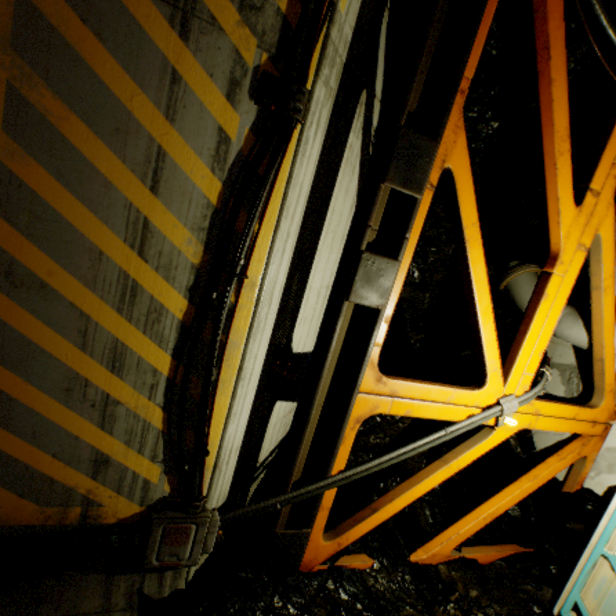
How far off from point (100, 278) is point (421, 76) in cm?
317

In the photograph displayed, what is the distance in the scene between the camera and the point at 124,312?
10.8 ft

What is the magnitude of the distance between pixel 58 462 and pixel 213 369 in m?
1.44

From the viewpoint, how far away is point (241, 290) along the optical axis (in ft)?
11.9

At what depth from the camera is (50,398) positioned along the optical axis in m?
3.16

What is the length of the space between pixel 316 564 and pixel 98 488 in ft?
8.94

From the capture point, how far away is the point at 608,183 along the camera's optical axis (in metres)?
5.32

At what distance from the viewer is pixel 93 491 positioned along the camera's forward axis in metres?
3.45

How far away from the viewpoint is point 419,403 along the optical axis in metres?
4.90

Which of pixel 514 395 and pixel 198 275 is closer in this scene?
pixel 198 275

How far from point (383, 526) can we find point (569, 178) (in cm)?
466

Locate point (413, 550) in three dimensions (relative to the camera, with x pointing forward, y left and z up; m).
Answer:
(5.72, -1.41, -3.28)

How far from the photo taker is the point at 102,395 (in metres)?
3.33

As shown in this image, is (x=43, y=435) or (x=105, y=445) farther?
(x=105, y=445)

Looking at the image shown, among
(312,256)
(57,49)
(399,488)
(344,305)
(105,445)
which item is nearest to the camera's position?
(57,49)

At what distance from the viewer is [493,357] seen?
5.23m

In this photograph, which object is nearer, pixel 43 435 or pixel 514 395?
pixel 43 435

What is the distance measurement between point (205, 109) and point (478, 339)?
3679 mm

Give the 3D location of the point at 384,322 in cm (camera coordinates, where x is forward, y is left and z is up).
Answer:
(442, -74, -17)

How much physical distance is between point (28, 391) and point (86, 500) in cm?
109

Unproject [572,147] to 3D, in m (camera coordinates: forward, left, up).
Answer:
(6.30, -3.37, 2.01)

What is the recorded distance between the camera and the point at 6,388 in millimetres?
3012

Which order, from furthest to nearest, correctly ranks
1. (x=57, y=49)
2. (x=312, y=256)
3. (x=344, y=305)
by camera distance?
(x=312, y=256), (x=344, y=305), (x=57, y=49)
